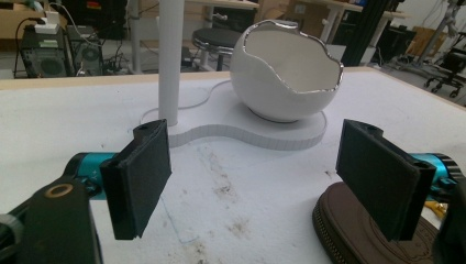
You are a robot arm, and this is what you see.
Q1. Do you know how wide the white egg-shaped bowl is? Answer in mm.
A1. 129 millimetres

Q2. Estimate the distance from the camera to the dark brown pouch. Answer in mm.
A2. 160 millimetres

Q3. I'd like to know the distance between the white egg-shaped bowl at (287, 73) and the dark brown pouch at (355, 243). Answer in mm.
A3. 255 millimetres

